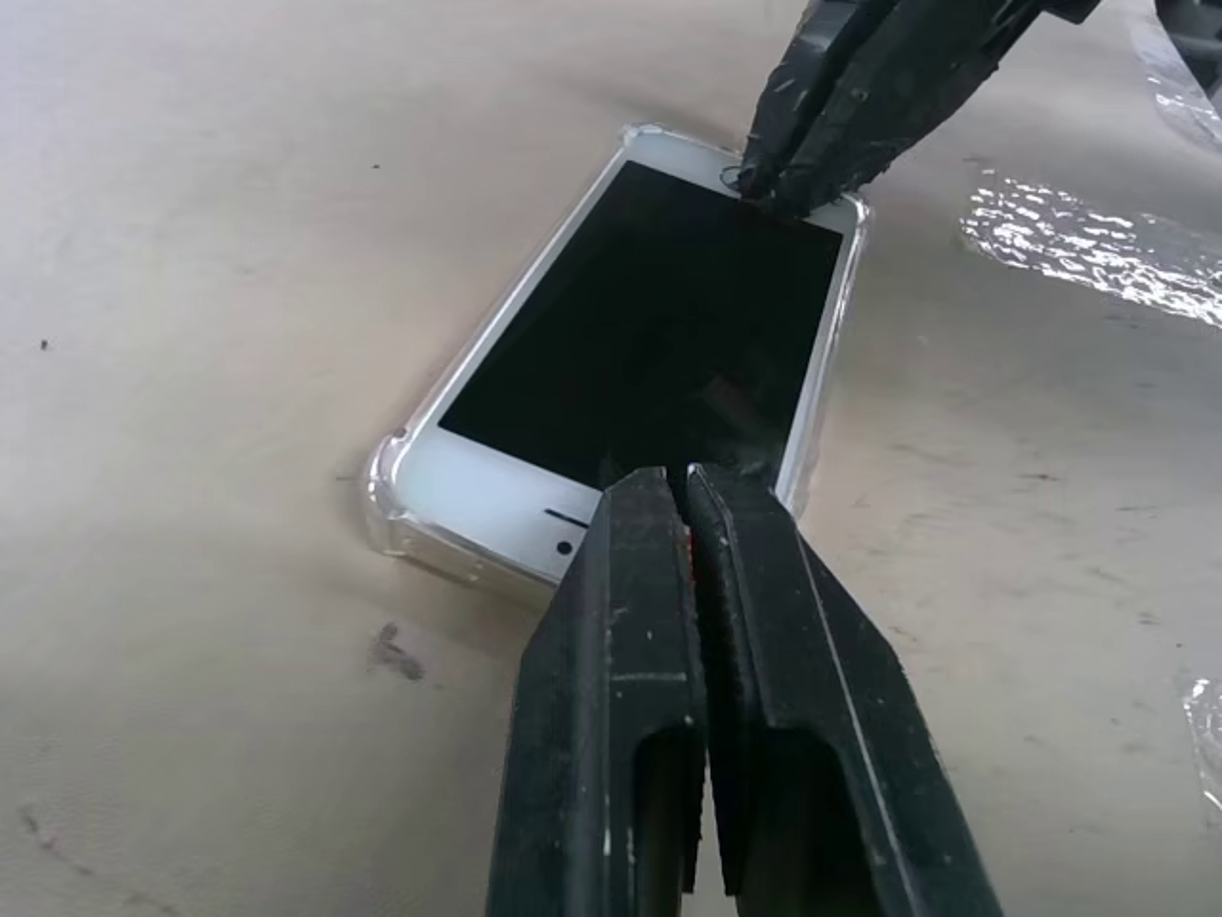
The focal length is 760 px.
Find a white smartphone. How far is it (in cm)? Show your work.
Position in the image: (663, 335)
Endpoints: (485, 326), (811, 441)
Span in pixels = √((811 − 485)² + (441 − 326)²) = 346 px
Real span ≈ 5.8 cm
Depth = focal length × real span / span in pixels = 760 × 5.8 / 346 = 12.7 cm
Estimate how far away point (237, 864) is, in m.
0.08
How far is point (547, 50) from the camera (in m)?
0.19
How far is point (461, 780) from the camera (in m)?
0.09
